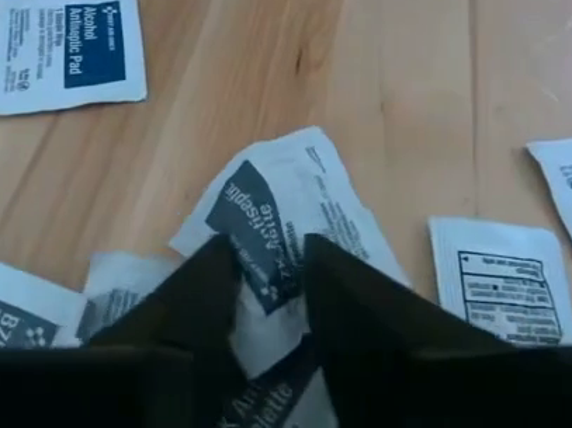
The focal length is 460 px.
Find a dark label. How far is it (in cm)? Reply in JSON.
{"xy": [94, 44], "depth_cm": 14.8}
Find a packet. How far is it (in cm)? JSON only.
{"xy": [63, 42], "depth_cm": 14.8}
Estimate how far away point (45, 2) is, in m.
0.157
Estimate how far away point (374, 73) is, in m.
0.143
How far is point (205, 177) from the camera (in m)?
0.125
